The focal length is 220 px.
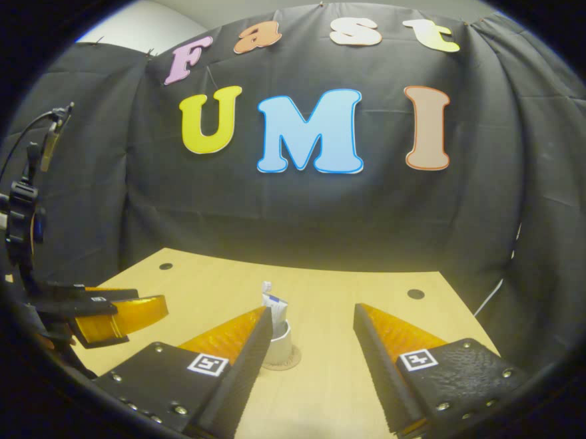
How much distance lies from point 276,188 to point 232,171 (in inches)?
7.33

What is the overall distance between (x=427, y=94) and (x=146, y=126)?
3.889ft

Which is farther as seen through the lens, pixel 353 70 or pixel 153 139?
pixel 153 139

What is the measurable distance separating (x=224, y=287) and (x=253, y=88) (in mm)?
767

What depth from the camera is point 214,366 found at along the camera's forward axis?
65mm

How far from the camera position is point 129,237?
93.9cm

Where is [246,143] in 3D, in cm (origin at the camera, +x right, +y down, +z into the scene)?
(-16.6, -30.1, 69.6)

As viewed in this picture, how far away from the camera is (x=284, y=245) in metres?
0.725

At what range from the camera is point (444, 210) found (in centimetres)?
52.8

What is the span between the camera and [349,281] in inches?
23.62

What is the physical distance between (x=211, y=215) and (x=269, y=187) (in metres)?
0.280

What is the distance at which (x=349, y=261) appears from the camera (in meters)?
0.666

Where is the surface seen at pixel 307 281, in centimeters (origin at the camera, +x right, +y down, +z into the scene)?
(4.1, 21.2, 61.6)

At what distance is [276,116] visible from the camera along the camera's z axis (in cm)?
63.6

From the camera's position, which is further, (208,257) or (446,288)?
(208,257)

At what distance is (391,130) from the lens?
1.674 ft

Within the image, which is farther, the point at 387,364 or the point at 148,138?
the point at 148,138

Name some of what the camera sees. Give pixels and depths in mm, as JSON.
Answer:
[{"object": "round brown coaster", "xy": [285, 365], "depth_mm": 306}]
